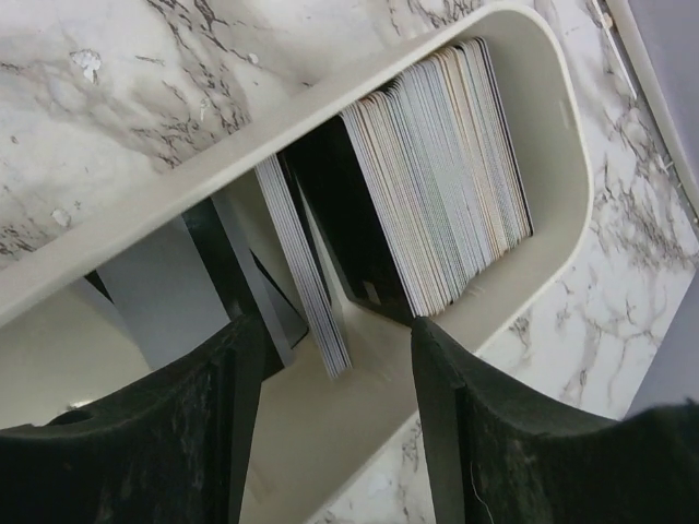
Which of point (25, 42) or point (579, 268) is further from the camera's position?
point (579, 268)

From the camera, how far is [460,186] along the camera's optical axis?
0.18 m

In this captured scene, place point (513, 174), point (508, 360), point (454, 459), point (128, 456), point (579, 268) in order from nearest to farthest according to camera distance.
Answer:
point (128, 456), point (454, 459), point (513, 174), point (508, 360), point (579, 268)

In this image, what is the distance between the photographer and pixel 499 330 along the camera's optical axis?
16.9 cm

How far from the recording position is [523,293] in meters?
0.18

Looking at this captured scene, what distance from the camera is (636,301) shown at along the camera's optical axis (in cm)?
37.7

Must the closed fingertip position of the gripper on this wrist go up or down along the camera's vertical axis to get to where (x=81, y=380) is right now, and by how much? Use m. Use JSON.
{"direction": "down", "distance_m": 0.023}

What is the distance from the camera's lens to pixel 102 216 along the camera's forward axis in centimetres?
16.7

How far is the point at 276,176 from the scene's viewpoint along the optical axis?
14.9 cm

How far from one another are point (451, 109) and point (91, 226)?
132 mm

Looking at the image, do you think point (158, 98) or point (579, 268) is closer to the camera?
point (158, 98)

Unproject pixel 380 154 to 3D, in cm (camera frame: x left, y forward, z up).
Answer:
(-1.1, 16.0, 3.6)

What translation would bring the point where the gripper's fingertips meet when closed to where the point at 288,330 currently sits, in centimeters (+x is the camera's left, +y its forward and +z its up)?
(2.2, 6.0, -1.0)

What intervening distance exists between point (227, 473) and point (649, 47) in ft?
1.30

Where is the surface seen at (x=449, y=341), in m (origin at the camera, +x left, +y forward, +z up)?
(-0.025, 0.116, -0.019)

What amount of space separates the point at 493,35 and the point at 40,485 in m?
0.18

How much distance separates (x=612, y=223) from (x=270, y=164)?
292 millimetres

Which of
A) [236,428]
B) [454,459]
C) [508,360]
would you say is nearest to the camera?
[454,459]

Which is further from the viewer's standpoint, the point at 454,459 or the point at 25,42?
the point at 25,42

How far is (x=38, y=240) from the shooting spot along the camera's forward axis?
16.0cm

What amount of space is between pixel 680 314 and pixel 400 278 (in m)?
0.38

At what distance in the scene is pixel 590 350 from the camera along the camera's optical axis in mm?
353

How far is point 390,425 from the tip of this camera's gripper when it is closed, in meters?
0.04

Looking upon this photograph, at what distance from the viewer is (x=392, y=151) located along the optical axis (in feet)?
0.53

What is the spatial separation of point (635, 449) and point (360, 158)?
13.0 cm

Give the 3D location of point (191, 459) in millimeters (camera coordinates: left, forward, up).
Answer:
(28, 84, -35)

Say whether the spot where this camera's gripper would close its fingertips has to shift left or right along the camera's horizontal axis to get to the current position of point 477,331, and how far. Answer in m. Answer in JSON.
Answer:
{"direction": "right", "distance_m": 0.051}
